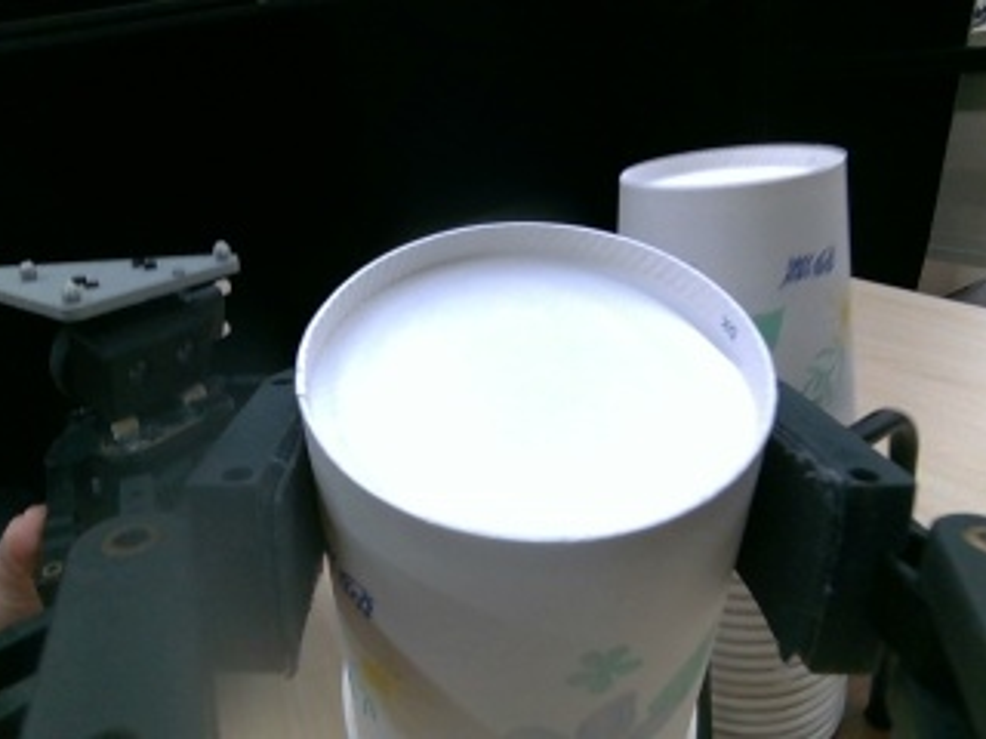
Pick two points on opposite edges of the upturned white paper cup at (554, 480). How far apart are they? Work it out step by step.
Physical size ~ 4.6 cm
Opposite edges: (318, 480), (753, 480)
Apparent size = 753 - 318 = 435 px
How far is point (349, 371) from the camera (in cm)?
8.2
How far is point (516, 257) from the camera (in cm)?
9.6
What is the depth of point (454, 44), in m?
1.184
